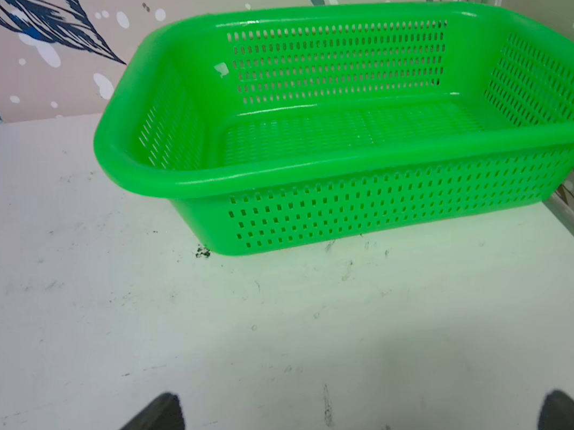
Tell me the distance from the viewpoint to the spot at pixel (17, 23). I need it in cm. 43.0
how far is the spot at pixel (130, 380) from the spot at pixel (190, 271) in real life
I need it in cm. 7.4
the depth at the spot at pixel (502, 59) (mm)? 348
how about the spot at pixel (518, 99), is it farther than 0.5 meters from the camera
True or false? False.
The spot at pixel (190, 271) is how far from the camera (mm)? 283
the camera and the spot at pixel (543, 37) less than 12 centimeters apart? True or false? False.
